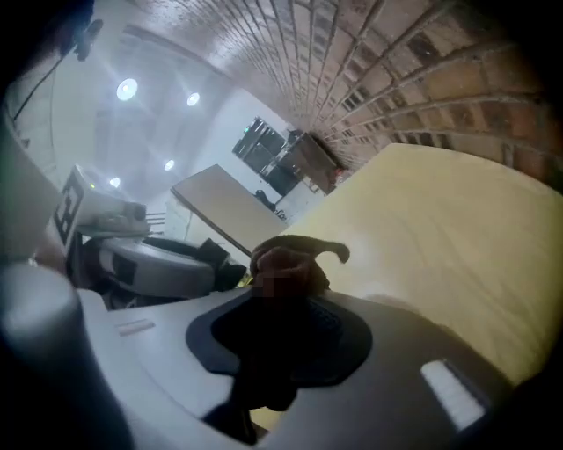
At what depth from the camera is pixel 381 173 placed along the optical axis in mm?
305

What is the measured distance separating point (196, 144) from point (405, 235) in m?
6.600

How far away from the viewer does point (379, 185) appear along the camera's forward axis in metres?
0.284

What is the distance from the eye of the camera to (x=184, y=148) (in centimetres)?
454.9

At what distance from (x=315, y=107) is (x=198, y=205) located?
1.540 m

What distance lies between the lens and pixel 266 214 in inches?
85.70

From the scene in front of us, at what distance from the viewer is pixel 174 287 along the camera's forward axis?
70 millimetres

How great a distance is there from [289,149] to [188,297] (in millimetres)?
1918

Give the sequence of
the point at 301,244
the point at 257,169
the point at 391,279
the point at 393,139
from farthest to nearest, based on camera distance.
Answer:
1. the point at 257,169
2. the point at 393,139
3. the point at 391,279
4. the point at 301,244

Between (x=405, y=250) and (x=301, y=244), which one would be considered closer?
(x=301, y=244)

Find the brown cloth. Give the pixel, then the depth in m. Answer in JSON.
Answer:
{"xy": [288, 257], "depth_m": 0.096}

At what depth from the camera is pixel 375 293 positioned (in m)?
0.145

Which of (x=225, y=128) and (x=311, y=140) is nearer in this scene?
(x=311, y=140)

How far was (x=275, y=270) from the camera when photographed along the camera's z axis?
0.092m

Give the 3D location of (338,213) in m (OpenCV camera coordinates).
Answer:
(0.158, -0.023, 0.358)

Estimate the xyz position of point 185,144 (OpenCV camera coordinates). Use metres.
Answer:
(-4.126, -3.278, 4.458)

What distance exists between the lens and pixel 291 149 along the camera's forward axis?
1.670m

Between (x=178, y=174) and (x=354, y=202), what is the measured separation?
23.695 feet
